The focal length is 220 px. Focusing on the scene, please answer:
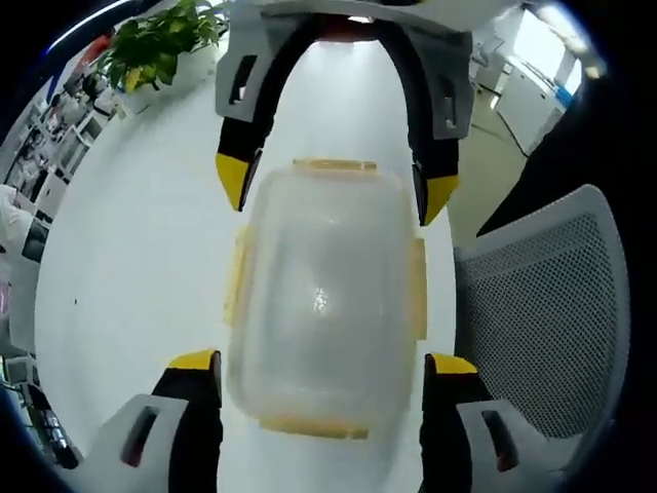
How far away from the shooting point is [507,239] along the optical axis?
0.141m

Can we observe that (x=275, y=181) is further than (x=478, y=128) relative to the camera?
No

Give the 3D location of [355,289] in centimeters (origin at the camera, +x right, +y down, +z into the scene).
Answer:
(2.7, 3.1, 18.8)

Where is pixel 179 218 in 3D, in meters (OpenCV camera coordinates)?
(-0.182, -0.045, 0.226)

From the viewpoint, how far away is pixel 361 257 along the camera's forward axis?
0.198 meters

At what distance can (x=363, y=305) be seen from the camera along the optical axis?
184 millimetres

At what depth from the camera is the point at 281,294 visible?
0.185 m

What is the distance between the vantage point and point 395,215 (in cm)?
21.3

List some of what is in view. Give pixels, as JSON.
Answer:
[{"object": "potted plant", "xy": [154, 51]}, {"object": "white table", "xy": [134, 258]}, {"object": "grey mesh chair", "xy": [545, 309]}, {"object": "clear plastic food container", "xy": [323, 298]}]

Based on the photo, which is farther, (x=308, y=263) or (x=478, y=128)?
(x=478, y=128)

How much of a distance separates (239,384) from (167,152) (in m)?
0.375

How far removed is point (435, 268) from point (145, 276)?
13.16 inches

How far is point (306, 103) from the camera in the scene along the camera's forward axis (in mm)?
289

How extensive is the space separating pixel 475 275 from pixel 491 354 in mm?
88

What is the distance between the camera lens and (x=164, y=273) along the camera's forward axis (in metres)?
0.203

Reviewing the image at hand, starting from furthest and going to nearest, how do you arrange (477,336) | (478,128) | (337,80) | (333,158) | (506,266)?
(478,128) → (337,80) → (333,158) → (477,336) → (506,266)

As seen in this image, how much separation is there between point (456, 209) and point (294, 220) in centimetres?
122.5

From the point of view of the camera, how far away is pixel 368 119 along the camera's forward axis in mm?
269
